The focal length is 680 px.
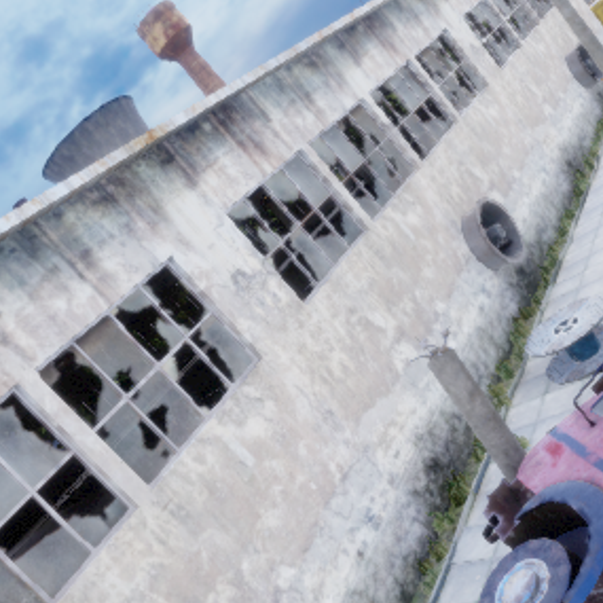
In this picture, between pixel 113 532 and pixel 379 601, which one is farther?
pixel 379 601

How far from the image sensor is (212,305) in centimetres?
1312

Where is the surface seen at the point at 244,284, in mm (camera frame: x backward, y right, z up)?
(-13795, -1199, 297)

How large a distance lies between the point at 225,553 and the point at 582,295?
13005 mm

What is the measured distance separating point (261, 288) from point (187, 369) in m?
19.2

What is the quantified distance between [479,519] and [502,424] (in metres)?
5.73

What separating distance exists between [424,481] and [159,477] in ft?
20.9

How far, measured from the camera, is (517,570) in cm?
735

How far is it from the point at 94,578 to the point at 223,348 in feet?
90.9

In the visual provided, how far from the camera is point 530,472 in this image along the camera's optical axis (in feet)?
27.1

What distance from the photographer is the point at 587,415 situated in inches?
320

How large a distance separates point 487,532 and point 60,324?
7111mm

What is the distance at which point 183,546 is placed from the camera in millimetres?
10318

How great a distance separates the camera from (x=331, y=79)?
19522 millimetres

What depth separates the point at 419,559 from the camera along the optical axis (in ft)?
44.2

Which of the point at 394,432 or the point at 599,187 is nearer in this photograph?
the point at 394,432

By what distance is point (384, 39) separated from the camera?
22.7m

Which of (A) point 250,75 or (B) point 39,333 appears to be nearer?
(B) point 39,333

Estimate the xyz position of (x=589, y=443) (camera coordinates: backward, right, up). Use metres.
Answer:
(-7.73, 3.23, -1.63)

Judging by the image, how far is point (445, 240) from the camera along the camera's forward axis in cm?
1966

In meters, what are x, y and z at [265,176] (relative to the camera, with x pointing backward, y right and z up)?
(-15.78, -0.87, 2.79)

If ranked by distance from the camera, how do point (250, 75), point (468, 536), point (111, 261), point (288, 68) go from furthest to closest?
point (288, 68)
point (250, 75)
point (468, 536)
point (111, 261)

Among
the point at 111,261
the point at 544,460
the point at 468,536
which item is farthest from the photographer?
the point at 468,536
